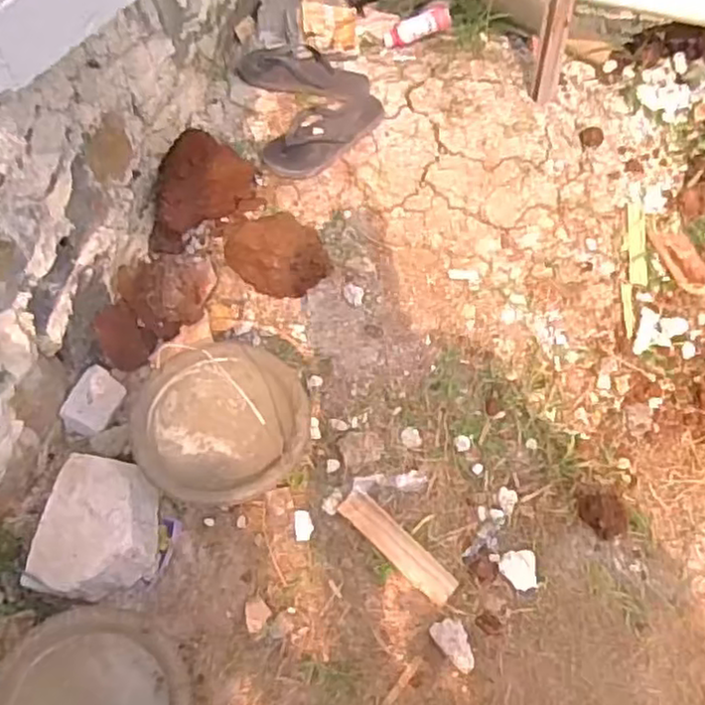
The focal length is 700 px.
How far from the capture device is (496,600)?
3.538 ft

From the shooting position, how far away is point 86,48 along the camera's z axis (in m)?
1.047

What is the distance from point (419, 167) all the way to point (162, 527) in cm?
82.0

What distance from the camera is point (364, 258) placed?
4.355 ft

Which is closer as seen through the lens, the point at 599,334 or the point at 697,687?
the point at 697,687

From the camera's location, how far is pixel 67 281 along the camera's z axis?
1.098 metres

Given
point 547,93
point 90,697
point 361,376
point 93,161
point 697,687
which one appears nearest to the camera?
point 90,697

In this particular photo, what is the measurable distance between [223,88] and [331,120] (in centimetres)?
23.2

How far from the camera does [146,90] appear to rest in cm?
120.8

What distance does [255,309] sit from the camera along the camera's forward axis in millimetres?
1282

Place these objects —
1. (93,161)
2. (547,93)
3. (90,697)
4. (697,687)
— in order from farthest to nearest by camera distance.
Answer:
1. (547,93)
2. (93,161)
3. (697,687)
4. (90,697)

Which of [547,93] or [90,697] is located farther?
[547,93]

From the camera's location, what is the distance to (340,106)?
143.5 cm

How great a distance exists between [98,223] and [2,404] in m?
0.328

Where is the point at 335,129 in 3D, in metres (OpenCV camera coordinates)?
(-0.035, -0.445, 1.401)

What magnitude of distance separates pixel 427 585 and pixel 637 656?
0.316 m

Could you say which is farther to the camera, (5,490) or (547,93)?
(547,93)

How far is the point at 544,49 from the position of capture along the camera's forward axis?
53.91 inches

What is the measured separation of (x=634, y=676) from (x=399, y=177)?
942 millimetres

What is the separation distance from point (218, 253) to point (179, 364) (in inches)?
12.99

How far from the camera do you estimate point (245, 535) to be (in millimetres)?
1121

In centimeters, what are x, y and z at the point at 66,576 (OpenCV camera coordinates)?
(-40.7, 31.8, 99.9)

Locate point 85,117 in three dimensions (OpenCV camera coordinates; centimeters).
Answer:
(-40.6, -35.8, 107.1)
